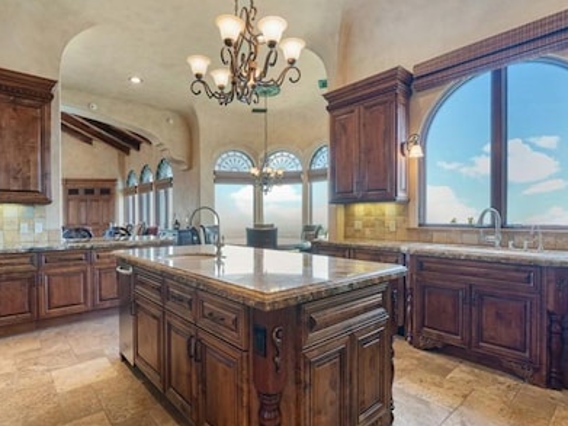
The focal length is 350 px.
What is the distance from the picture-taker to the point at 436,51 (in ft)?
12.1

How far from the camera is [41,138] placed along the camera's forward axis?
3713 mm

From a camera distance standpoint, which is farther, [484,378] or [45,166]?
[45,166]

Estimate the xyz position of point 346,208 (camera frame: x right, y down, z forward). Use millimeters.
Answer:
(781, -51, 4546)

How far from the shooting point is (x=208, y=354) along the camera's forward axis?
1.66 meters

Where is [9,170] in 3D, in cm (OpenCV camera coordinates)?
(-287, -44, 352)

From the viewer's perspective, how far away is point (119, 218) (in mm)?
12081

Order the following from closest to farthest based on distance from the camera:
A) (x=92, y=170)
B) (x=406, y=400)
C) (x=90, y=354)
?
1. (x=406, y=400)
2. (x=90, y=354)
3. (x=92, y=170)

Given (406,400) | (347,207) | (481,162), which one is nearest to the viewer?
(406,400)

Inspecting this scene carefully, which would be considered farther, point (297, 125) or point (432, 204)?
point (297, 125)

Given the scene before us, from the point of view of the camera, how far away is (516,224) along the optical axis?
3266 mm

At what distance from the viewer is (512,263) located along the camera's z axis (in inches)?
105

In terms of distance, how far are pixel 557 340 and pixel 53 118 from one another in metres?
5.09

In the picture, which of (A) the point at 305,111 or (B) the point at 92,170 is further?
(B) the point at 92,170

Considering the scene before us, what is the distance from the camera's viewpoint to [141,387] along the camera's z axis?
241cm

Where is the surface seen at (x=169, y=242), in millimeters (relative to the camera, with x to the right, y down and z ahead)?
(-1581, 401, 4726)

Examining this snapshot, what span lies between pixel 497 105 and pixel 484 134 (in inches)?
10.7

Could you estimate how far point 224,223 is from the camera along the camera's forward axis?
29.1ft

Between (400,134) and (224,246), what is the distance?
7.29 feet

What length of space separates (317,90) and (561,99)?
4.73 metres

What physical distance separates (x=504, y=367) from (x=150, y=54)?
18.3 feet

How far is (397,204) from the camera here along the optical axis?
404cm

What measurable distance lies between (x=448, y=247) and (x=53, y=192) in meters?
4.12
